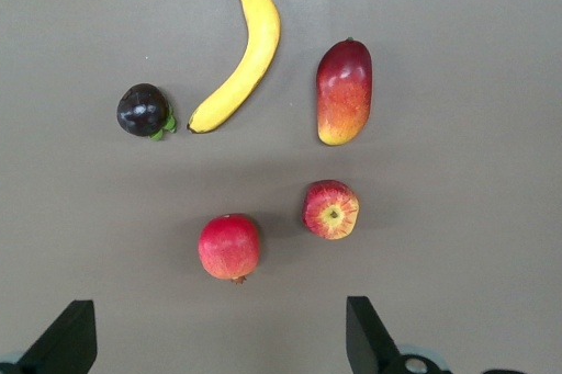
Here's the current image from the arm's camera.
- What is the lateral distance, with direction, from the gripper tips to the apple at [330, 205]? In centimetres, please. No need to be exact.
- Should be 10 cm right.
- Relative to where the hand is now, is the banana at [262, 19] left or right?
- I'm going with right.
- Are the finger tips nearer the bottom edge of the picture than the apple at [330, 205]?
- Yes.
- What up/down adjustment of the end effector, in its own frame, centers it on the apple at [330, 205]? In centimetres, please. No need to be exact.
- It's 3 cm down in the gripper's frame.
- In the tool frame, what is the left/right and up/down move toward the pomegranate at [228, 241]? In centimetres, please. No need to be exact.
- You'd move 2 cm left and 8 cm down.
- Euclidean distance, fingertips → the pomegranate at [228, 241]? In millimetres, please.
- About 337 mm straight-line.
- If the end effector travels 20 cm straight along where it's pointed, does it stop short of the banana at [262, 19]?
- yes
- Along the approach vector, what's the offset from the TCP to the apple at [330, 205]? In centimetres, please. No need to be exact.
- Still 32 cm.
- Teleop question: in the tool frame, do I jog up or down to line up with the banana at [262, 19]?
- Shift up.
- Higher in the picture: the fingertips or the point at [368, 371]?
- The fingertips are higher in the picture.
